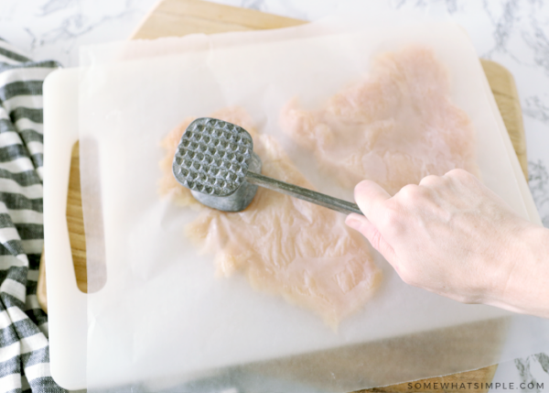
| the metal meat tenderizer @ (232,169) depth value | 40.3 cm |
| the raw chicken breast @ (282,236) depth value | 43.8 cm |
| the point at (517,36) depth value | 58.9 cm |
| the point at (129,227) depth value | 43.9 cm |
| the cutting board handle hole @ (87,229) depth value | 44.0 cm |
